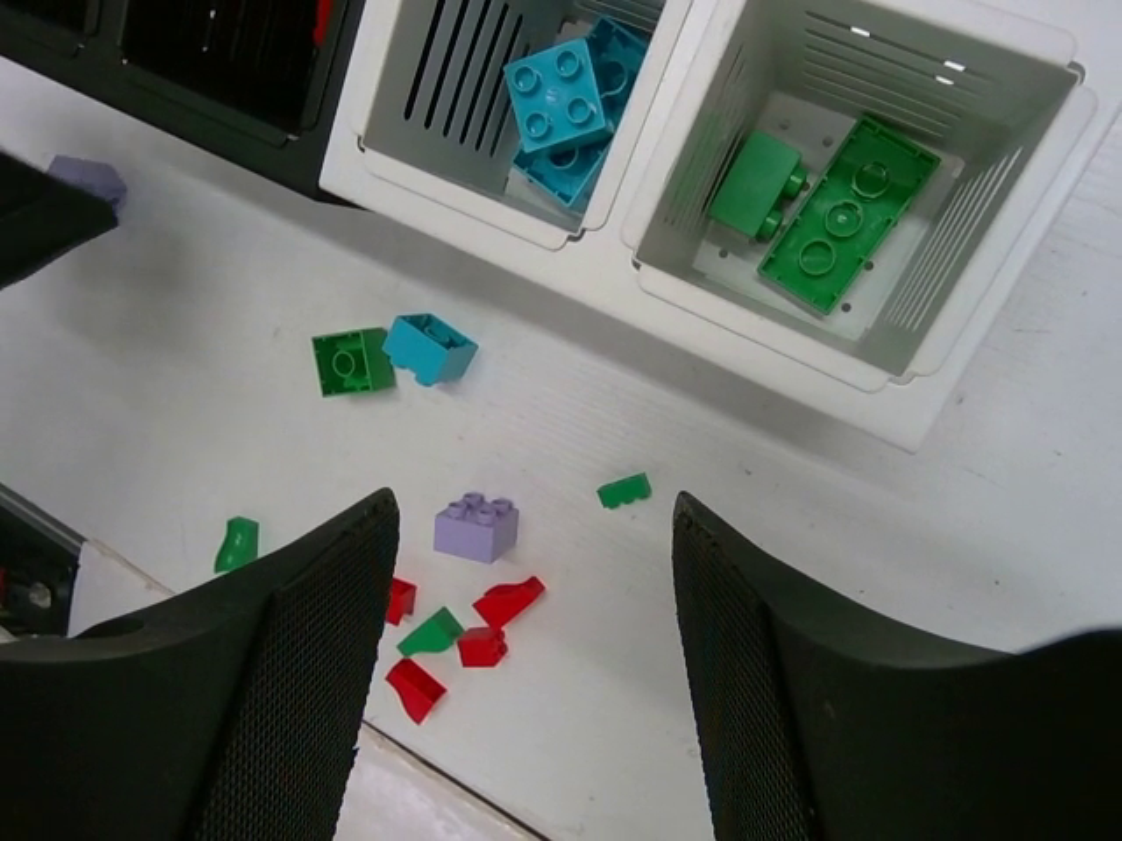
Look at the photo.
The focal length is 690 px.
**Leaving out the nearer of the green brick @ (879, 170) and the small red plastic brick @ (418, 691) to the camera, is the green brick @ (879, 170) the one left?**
no

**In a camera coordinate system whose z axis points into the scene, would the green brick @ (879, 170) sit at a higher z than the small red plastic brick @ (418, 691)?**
no

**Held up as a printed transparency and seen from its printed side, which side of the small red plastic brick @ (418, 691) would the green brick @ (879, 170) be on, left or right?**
right

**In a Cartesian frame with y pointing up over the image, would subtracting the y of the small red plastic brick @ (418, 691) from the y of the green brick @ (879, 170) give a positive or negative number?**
positive

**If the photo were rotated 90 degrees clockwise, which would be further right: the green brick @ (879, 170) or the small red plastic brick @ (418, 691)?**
the green brick

